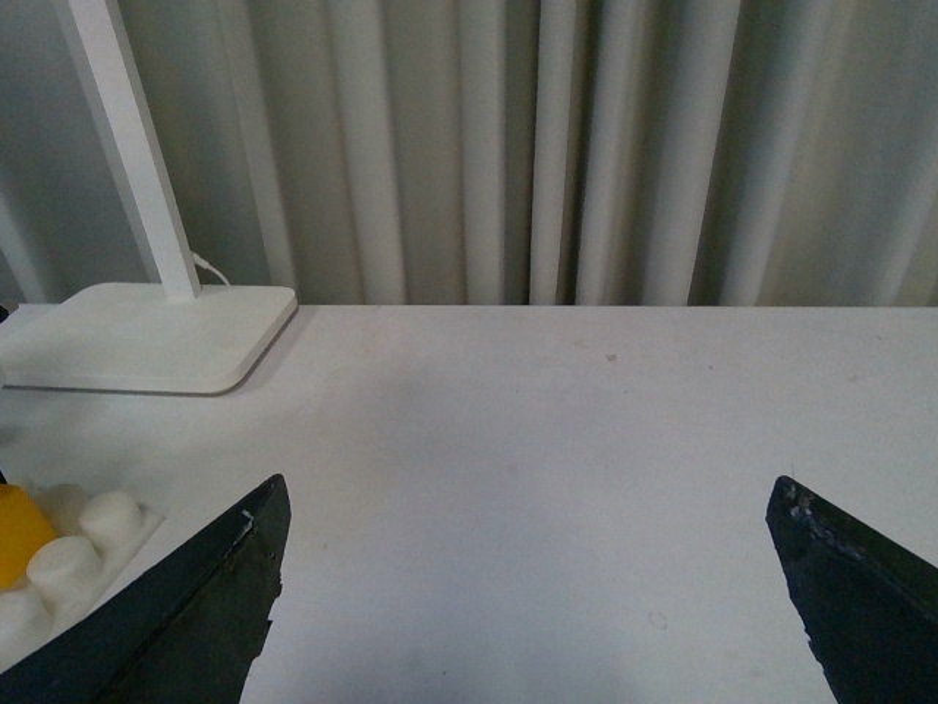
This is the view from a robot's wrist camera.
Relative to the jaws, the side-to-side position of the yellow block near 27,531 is 0.216 metres left.
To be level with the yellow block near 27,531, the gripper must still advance 0.118 metres.
